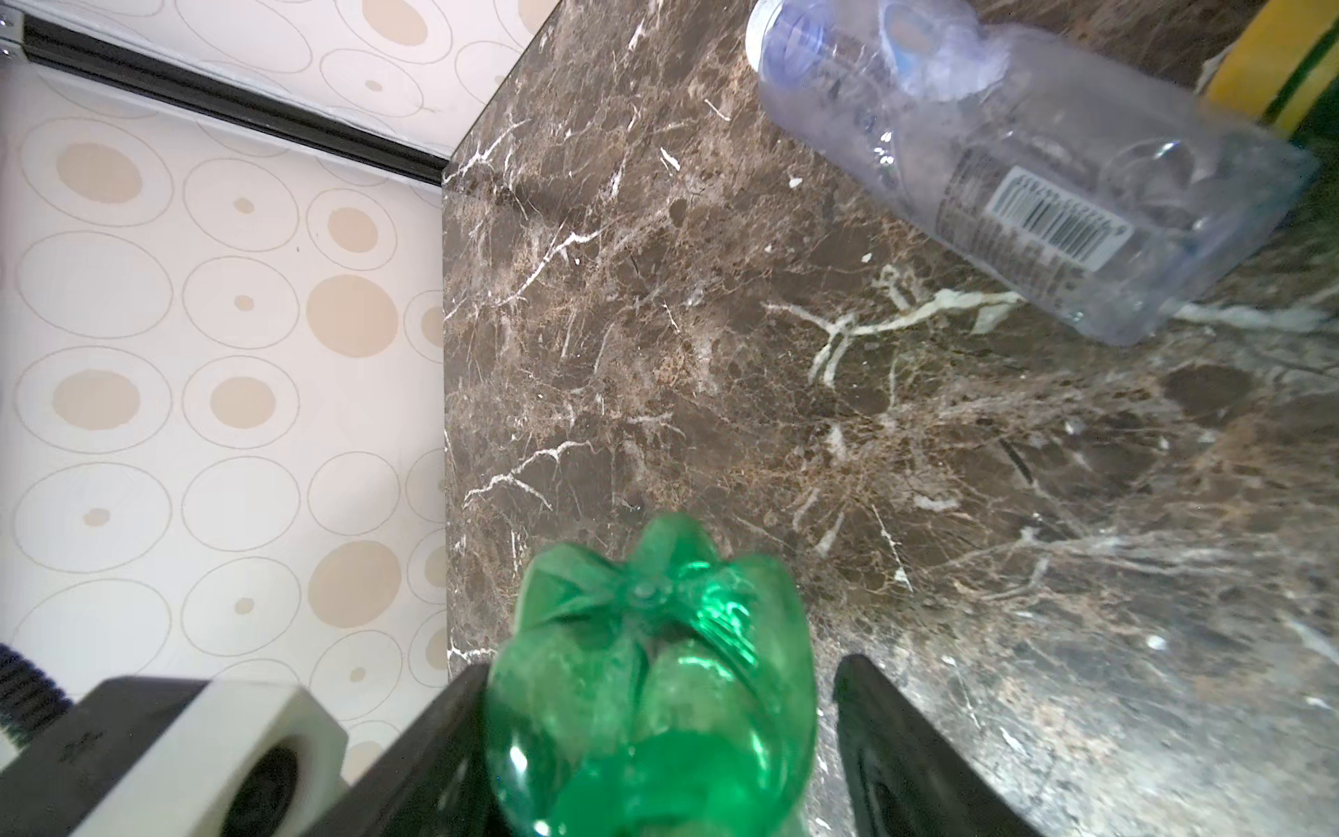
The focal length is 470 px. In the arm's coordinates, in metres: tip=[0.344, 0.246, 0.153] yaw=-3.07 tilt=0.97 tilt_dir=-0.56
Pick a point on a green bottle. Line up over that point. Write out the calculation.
Green bottle: pixel (602, 771)
Going straight down, the gripper lands at: (663, 682)
Offset right in the image ~ 0.010 m (as if seen from straight overhead; perspective puts the point's pixel left of the landing spot)
Offset up in the image ~ -0.003 m
Image right, in the arm's axes = (cos(yaw), sin(yaw)) = (cos(-3.07), sin(-3.07)) = (-0.997, -0.072)
Image up, in the arm's axes = (-sin(yaw), cos(yaw)) = (0.072, -0.997)
Move = offset right * image right + offset up * image up = 0.010 * (-0.997, -0.072) + (-0.003) * (0.072, -0.997) = (-0.010, 0.002) m
New position = tip + move = (0.344, 0.246) + (-0.010, 0.002) = (0.334, 0.248) m
Length of the move = sqrt((-0.010)**2 + 0.002**2) = 0.010 m
Lined up before moving (within 0.02 m)? 0.010 < 0.02, so yes
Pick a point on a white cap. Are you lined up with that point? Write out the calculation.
White cap: pixel (750, 42)
Going straight down, the gripper lands at: (663, 682)
Offset right in the image ~ -0.053 m (as if seen from straight overhead; perspective puts the point's pixel right of the landing spot)
Offset up in the image ~ 0.207 m
Image right, in the arm's axes = (cos(yaw), sin(yaw)) = (cos(-3.07), sin(-3.07)) = (-0.997, -0.072)
Image up, in the arm's axes = (-sin(yaw), cos(yaw)) = (0.072, -0.997)
Move = offset right * image right + offset up * image up = -0.053 * (-0.997, -0.072) + 0.207 * (0.072, -0.997) = (0.068, -0.203) m
New position = tip + move = (0.344, 0.246) + (0.068, -0.203) = (0.412, 0.043) m
Length of the move = sqrt(0.068**2 + (-0.203)**2) = 0.214 m
Lined up (within 0.02 m)? 0.214 >= 0.02, so no
